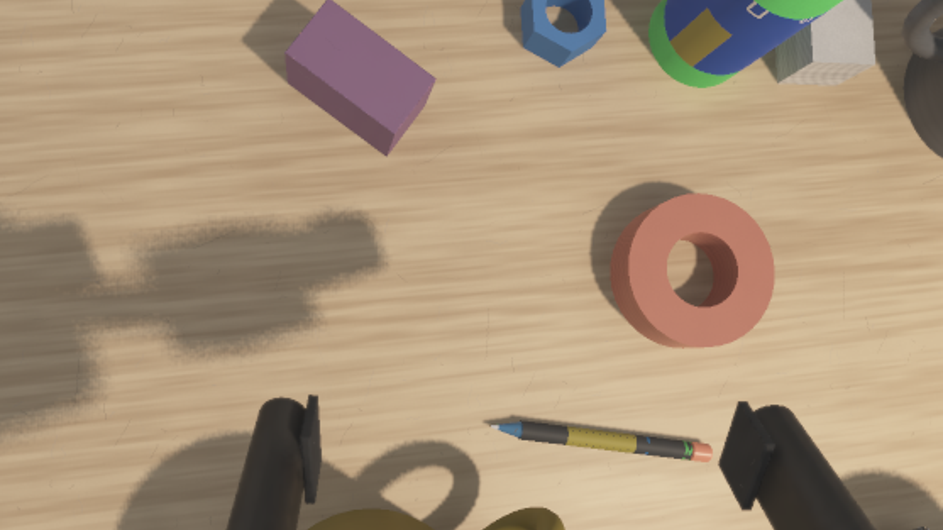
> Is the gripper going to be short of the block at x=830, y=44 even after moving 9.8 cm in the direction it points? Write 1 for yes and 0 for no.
1
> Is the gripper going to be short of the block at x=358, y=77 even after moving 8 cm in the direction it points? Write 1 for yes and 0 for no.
1
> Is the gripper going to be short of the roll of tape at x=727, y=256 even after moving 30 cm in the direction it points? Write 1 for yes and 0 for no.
0
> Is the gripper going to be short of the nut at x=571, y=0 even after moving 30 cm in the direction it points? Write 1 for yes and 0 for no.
0
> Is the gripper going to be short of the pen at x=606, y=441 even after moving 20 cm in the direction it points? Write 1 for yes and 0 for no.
0
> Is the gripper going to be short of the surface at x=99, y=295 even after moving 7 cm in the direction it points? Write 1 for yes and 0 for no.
1
